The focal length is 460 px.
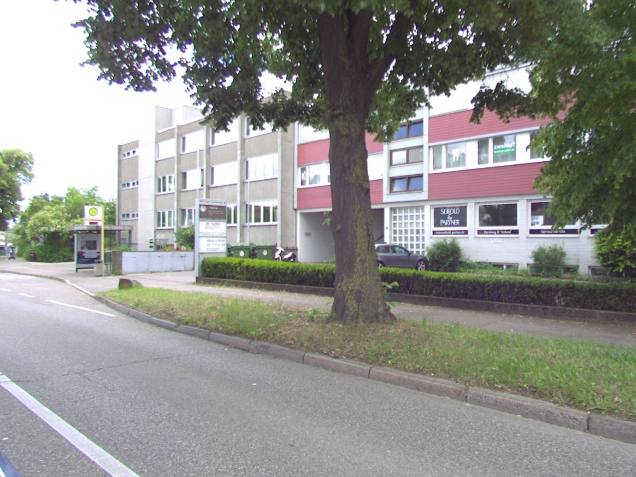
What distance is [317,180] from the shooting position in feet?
103

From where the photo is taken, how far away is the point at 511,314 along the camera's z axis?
30.2 ft

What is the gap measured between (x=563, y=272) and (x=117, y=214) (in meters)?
46.2

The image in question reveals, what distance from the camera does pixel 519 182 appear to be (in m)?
20.8

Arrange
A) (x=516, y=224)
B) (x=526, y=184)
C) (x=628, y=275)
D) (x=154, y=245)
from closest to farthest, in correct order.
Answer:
(x=628, y=275) → (x=526, y=184) → (x=516, y=224) → (x=154, y=245)

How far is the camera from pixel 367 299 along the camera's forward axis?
6.85 metres

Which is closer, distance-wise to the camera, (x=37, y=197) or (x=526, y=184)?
(x=526, y=184)

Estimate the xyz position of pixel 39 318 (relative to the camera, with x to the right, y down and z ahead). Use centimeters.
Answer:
(-641, 179, 1130)

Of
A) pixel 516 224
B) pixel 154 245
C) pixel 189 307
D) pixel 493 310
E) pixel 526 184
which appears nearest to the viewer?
pixel 493 310

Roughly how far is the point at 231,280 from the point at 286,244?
49.8 ft

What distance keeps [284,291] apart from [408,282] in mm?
4545

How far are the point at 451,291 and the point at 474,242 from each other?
42.8 feet

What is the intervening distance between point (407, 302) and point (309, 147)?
72.1 ft

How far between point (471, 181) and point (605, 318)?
15510mm

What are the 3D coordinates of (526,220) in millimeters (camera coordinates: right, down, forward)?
(9791, -807, 20790)

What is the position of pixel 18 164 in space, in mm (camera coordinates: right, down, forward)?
(-35992, -8766, 58794)

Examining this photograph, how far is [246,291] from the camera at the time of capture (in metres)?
15.8

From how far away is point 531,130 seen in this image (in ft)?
67.2

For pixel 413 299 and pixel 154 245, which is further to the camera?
pixel 154 245

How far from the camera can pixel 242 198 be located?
3540 cm

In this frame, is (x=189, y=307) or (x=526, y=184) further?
(x=526, y=184)

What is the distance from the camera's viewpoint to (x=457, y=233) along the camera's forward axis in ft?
76.9

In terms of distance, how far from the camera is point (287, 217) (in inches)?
1264
